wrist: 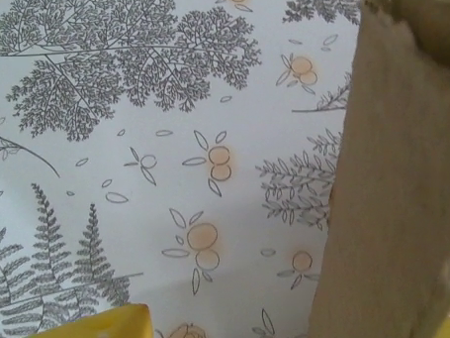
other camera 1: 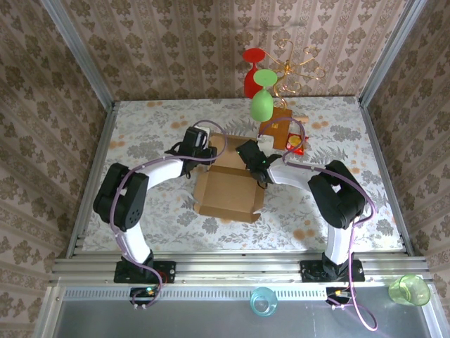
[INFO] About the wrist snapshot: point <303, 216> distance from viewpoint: 164 mm
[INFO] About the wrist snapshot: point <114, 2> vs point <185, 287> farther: point <114, 2>
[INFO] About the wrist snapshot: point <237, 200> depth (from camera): 168 mm
